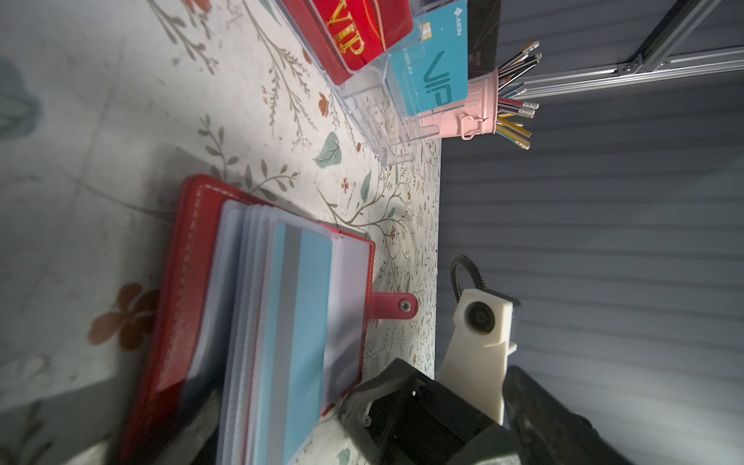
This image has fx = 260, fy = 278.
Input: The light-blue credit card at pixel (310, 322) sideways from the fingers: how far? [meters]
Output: left 0.027 meters
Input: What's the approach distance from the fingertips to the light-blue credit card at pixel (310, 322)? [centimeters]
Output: approx. 2.7 centimeters
